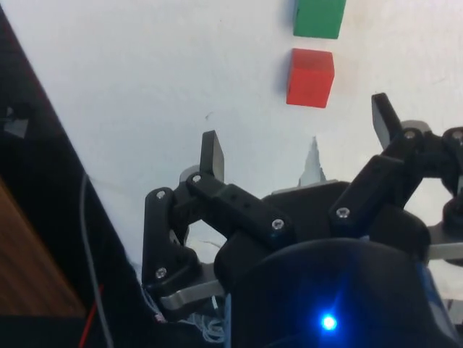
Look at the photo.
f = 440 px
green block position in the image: x=318, y=18
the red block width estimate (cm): 5.1
